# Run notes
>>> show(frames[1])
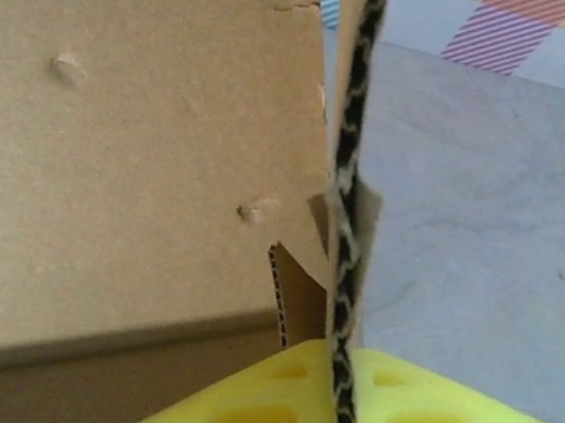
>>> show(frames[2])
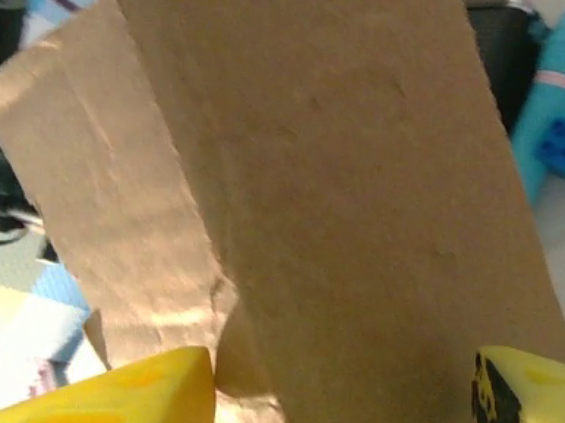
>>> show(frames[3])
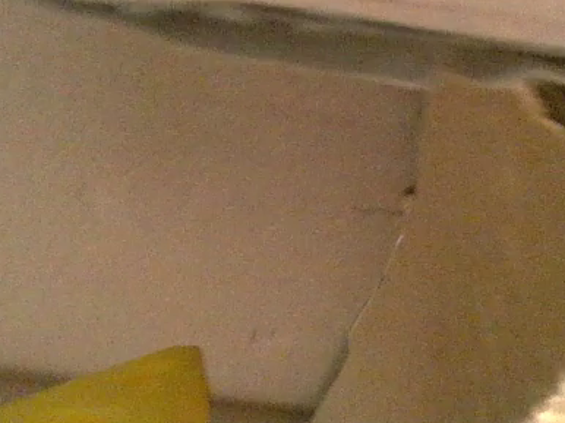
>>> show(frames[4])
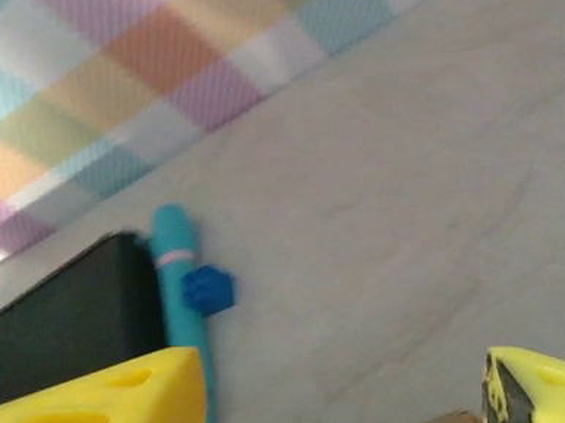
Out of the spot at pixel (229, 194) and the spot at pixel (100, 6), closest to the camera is the spot at pixel (100, 6).
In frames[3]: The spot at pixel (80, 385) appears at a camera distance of 8 centimetres.
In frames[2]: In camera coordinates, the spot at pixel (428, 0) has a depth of 10 centimetres.
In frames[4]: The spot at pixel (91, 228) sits 75 centimetres from the camera.
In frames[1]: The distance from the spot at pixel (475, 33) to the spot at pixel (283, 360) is 53 centimetres.
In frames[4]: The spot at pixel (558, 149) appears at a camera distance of 44 centimetres.
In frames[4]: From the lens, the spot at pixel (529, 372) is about 8 centimetres away.
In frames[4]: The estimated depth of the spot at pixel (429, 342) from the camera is 44 centimetres.
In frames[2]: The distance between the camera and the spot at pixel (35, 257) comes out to 85 centimetres.
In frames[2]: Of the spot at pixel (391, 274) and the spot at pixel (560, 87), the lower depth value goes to the spot at pixel (391, 274).
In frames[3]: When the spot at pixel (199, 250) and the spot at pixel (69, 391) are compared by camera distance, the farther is the spot at pixel (199, 250).
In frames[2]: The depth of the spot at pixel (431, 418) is 10 centimetres.
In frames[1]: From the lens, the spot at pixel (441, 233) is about 48 centimetres away.
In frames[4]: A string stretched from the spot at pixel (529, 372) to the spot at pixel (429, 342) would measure 38 centimetres.
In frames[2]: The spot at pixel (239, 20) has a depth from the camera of 8 centimetres.
